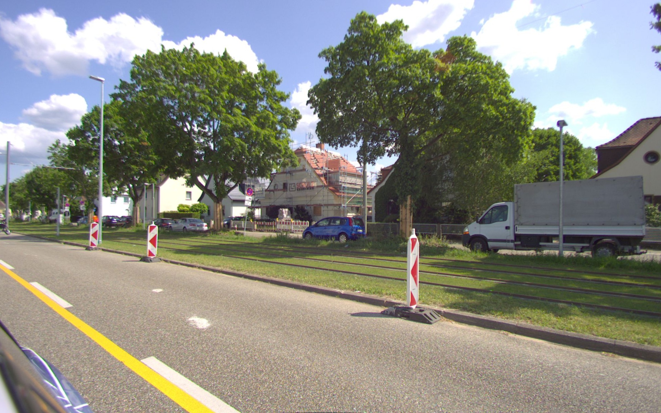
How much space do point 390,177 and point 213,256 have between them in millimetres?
22438

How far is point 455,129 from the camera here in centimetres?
1561

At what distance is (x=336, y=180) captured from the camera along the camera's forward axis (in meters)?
38.7

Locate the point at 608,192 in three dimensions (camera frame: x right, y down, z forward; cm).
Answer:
(948, -42, 1150)

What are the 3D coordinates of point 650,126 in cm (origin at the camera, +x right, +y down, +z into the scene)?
(2225, -527, 2349)

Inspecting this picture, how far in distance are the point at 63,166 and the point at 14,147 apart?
522 centimetres

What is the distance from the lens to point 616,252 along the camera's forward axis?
11.3 m

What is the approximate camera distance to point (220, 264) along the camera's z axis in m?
10.3

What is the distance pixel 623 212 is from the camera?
11.2 meters

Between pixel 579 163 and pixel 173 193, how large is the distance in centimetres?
6065

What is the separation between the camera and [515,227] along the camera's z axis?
43.7ft

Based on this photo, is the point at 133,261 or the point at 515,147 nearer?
the point at 133,261

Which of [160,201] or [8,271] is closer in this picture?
[8,271]

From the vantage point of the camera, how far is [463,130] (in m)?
16.1

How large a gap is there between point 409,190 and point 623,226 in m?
7.79

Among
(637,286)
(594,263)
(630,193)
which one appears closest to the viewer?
(637,286)

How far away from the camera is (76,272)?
28.8 ft

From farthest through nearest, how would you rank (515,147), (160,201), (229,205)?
1. (160,201)
2. (229,205)
3. (515,147)

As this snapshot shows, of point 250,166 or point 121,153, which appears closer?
point 250,166

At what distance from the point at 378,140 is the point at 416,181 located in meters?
3.64

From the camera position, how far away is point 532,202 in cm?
1292

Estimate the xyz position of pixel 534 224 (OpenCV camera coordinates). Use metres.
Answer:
(7.81, 0.68, 12.82)

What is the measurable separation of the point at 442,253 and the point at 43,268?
42.4 ft
